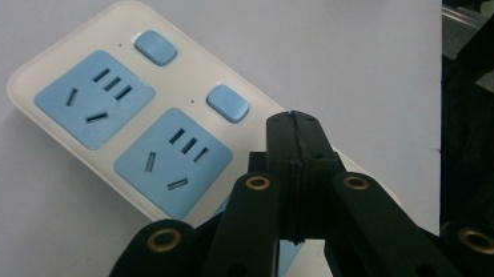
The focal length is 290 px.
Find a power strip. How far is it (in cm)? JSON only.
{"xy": [147, 107], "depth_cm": 12.0}
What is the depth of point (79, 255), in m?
0.12
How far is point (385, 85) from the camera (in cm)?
18.8
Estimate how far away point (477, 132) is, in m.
0.30
